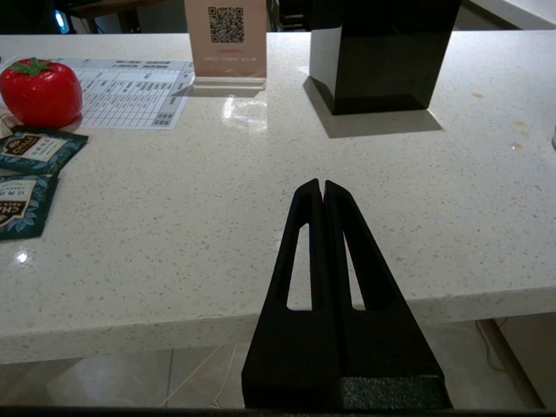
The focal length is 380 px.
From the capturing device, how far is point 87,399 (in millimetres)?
1053

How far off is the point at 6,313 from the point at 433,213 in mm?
356

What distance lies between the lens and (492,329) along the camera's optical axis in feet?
3.792

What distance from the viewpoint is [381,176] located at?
39.3 centimetres

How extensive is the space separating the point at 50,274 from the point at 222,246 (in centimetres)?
13.3

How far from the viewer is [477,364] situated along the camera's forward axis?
1115mm

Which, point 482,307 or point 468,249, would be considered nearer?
point 482,307

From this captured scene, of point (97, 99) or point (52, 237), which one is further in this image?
point (97, 99)

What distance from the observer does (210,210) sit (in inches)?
13.81

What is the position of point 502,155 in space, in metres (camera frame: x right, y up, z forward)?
(0.257, 0.061, 0.425)

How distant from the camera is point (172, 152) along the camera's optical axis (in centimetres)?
42.1

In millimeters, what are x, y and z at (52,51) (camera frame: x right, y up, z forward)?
(-379, 264, 642)

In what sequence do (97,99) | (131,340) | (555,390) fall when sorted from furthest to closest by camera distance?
(555,390), (97,99), (131,340)

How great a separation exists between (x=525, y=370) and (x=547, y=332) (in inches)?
6.47

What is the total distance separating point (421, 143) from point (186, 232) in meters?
0.290

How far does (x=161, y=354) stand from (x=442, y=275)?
3.484 feet

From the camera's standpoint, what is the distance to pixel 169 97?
52.0 cm

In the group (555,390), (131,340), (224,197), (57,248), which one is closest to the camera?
(131,340)

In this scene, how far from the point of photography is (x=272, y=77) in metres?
0.574

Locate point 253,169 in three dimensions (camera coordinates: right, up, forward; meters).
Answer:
(-0.026, 0.040, 0.399)

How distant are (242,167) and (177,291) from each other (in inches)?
6.34

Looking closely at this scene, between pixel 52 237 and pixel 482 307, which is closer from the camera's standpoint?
pixel 482 307

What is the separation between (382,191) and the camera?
1.225 feet
